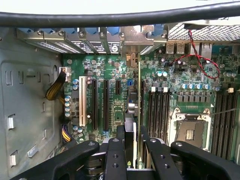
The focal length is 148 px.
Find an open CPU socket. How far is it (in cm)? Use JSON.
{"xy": [191, 133], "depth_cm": 27.4}
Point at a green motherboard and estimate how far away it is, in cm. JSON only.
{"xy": [175, 78], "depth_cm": 26.2}
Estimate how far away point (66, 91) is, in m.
0.26
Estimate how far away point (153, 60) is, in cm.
25.7
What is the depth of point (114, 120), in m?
0.27
